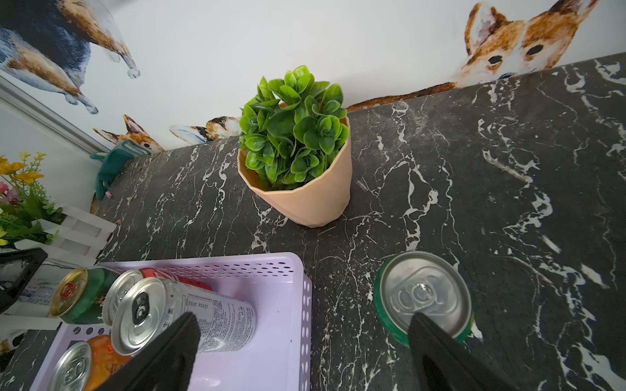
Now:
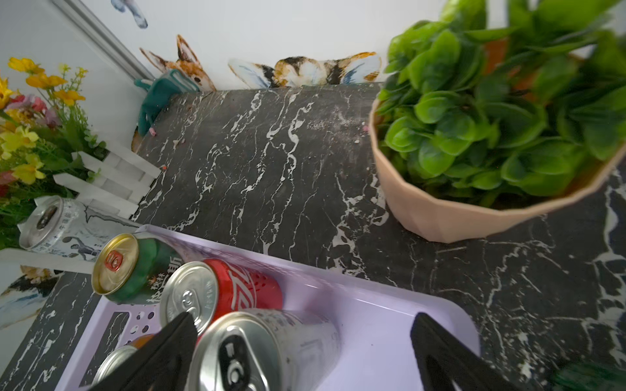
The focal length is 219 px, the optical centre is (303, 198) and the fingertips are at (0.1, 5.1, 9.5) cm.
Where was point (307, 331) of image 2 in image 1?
[204, 293]
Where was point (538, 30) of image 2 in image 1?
[298, 92]
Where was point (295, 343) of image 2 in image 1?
[183, 292]
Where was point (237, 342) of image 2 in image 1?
[143, 296]
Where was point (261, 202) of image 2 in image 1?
[199, 231]
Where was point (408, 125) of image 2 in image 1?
[253, 154]
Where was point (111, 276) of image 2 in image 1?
[65, 302]
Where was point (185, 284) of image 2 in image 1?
[122, 288]
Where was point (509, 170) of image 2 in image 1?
[295, 168]
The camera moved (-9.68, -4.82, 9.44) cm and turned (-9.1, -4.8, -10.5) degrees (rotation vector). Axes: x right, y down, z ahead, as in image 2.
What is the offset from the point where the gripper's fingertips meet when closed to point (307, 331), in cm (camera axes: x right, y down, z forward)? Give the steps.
In image 1: (204, 293)
Lens distortion: small
With the camera's turn undone = (204, 293) rotated by (9.1, 4.8, 10.5) degrees = (218, 236)
Parallax in y = 236 - 331 = -95 px
Pixels from centre = 236 - 198 = 38 px
Depth = (focal length * move down - pixels from centre * move ahead) / parallax = (219 * (-4.82) - 38 * 9.44) / (-95) = (-1055.58 - 358.72) / (-95) = -1414.3 / (-95) = 14.9 cm
Right of the camera: about 0.3 cm
Down from the camera: about 8.4 cm
Offset = (right, down, depth) - fingertips = (0.3, 8.4, 14.9) - (0.1, 5.1, 9.5) = (0.2, 3.3, 5.4) cm
Would closing now pinch that exact spot? no
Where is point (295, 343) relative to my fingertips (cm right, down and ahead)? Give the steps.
In image 1: (183, 292)
Lens distortion: small
With the camera's turn undone = (183, 292) rotated by (9.1, 4.8, 10.5) degrees = (200, 231)
Parallax in y = 231 - 343 = -112 px
Pixels from centre = 231 - 198 = 33 px
Depth = (focal length * move down - pixels from centre * move ahead) / parallax = (219 * (-4.82) - 33 * 9.44) / (-112) = (-1055.58 - 311.52) / (-112) = -1367.1 / (-112) = 12.2 cm
Right of the camera: about -0.5 cm
Down from the camera: about 7.6 cm
Offset = (right, down, depth) - fingertips = (-0.5, 7.6, 12.2) - (0.1, 5.1, 9.5) = (-0.6, 2.5, 2.7) cm
Would closing now pinch that exact spot? no
